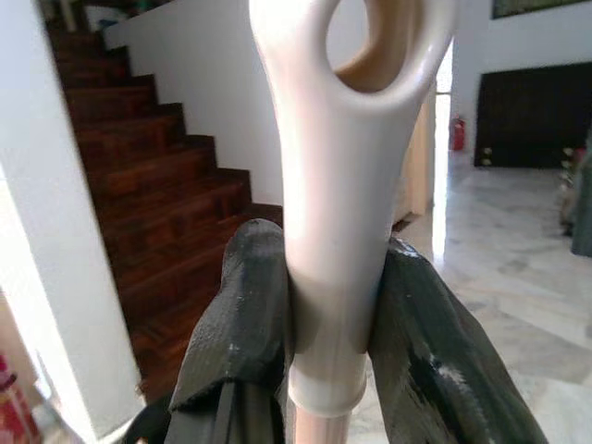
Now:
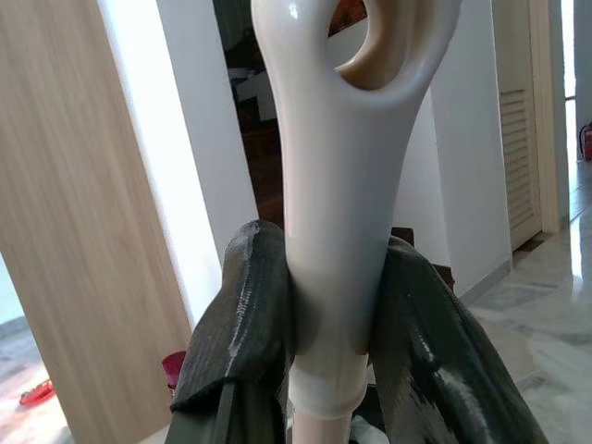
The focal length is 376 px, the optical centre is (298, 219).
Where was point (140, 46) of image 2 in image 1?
out of view
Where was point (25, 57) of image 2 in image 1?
out of view
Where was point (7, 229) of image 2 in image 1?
out of view
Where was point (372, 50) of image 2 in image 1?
on the gripper
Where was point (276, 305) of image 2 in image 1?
on the gripper
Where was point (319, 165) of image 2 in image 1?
moved
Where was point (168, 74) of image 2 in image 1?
out of view
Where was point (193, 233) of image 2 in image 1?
out of view
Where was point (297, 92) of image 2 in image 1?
moved
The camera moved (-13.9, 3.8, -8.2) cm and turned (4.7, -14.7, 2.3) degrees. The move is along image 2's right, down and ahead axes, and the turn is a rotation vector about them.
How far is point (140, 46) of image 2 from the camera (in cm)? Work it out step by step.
In image 1: out of view, so can't triangulate
Estimated depth ≈ 95.5 cm
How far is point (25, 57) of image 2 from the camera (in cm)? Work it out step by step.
In image 1: out of view, so can't triangulate
Estimated depth ≈ 100.5 cm
